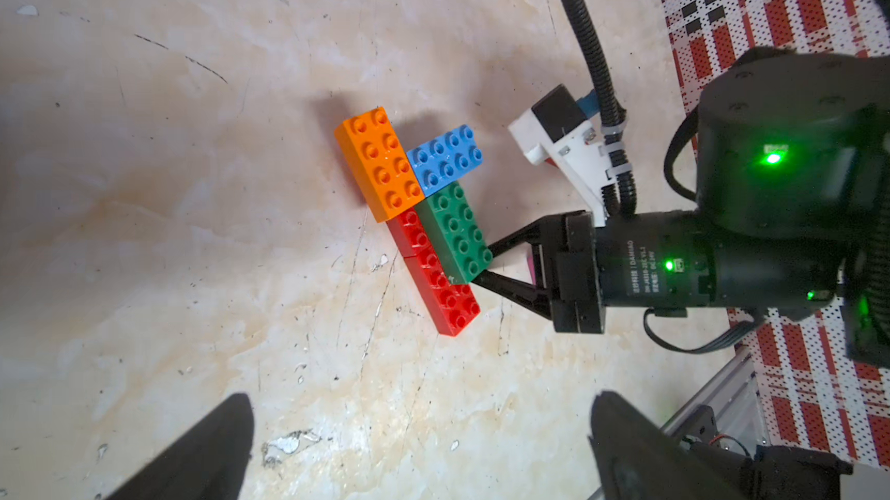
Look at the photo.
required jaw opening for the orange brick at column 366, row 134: 4 cm
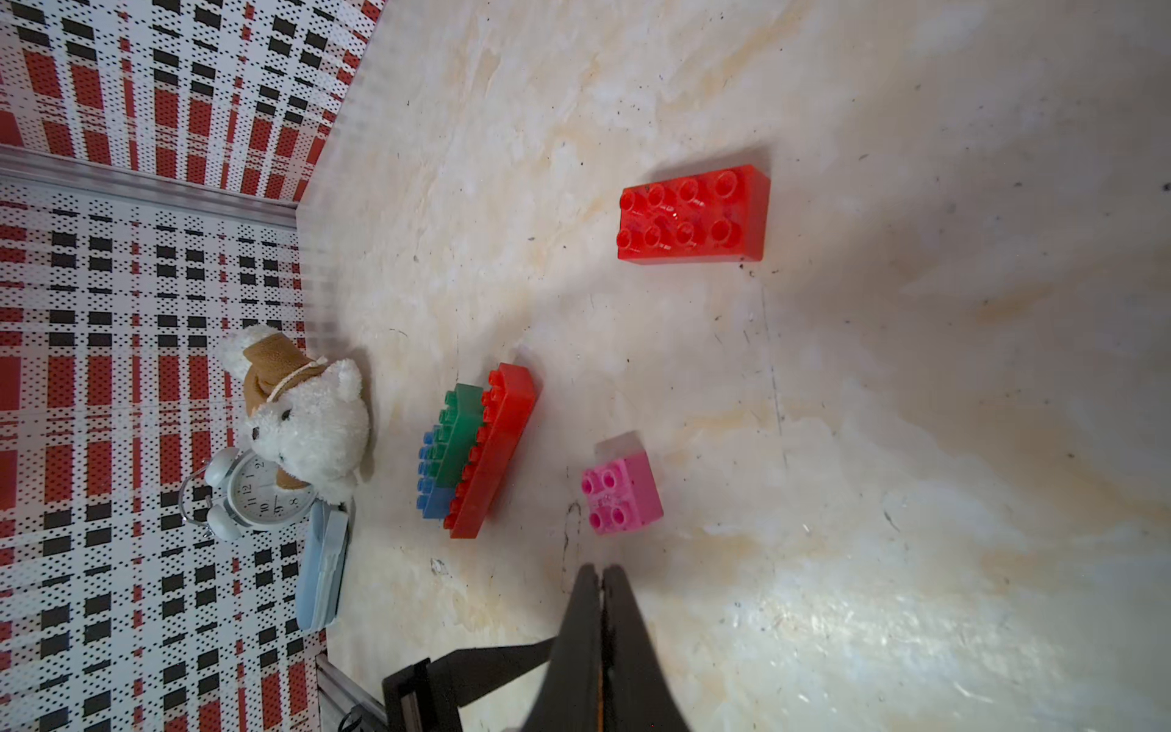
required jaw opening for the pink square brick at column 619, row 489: 4 cm
